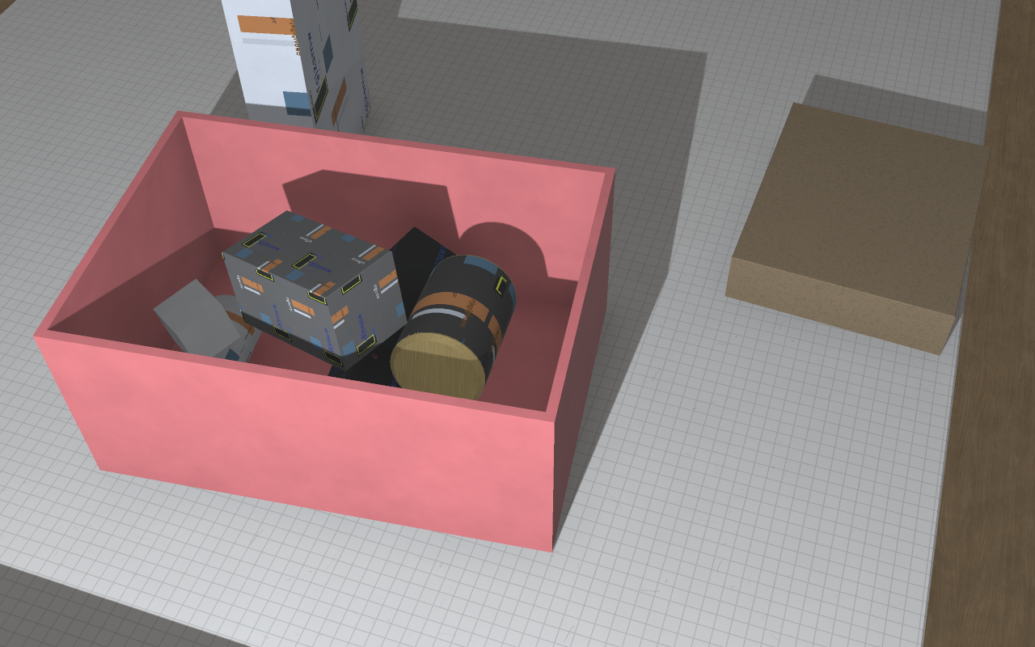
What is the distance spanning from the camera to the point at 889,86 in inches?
50.44

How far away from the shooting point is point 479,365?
33.79 inches

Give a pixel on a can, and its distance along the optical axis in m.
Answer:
[455,328], 0.858 m

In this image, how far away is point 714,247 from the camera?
44.16 inches

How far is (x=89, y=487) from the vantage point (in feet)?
3.12

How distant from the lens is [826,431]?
3.205 ft

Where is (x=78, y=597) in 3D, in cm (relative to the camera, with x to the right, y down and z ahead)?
(-33.4, 20.8, 88.5)

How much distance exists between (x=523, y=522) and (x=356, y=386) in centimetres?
17.6

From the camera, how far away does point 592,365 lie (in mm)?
1011

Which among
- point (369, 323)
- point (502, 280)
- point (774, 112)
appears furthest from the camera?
point (774, 112)

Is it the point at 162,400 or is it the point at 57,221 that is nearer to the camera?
the point at 162,400

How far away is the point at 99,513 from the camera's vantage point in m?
0.93

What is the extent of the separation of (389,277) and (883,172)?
52.5 cm

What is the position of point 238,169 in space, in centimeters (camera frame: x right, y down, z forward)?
(-24.6, -13.6, 102.7)

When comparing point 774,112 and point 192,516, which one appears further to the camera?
point 774,112

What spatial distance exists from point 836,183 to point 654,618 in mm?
468

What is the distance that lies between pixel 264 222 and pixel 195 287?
135 millimetres

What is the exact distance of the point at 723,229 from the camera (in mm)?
1138
